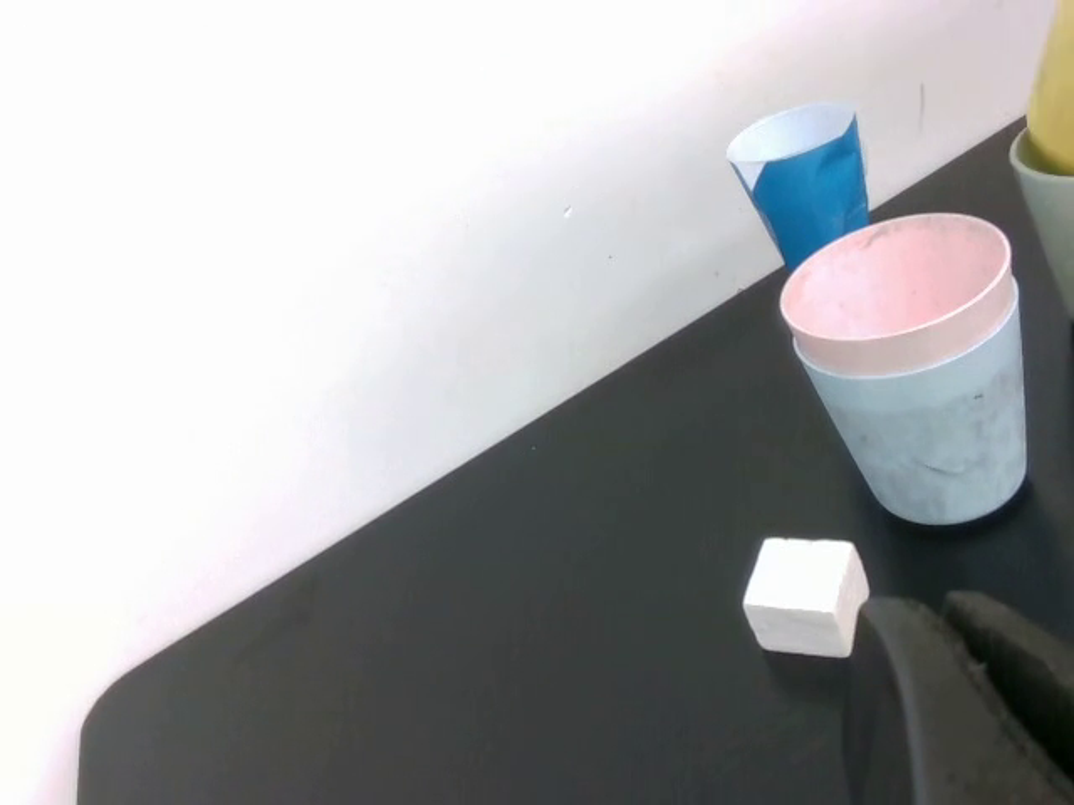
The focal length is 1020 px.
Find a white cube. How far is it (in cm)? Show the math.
Pixel: (808, 591)
Opposite edges: (800, 654), (812, 540)
Span in the image = sqrt((812 - 800)**2 + (654 - 540)**2) = 115 px
Real span ~ 4.3 cm
Distance from the camera = focal length * real span / span in the image = 1020 * 4.3 / 115 = 38.1 cm
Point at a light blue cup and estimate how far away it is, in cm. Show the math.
Pixel: (796, 160)
Opposite edges: (755, 205), (860, 149)
Span in the image = sqrt((860 - 755)**2 + (205 - 149)**2) = 119 px
Real span ~ 5.0 cm
Distance from the camera = focal length * real span / span in the image = 1020 * 5.0 / 119 = 42.9 cm
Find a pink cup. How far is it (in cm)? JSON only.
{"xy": [896, 297], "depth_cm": 39.7}
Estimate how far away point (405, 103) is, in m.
0.512
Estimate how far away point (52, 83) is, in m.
0.445
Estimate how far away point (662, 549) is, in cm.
47.1
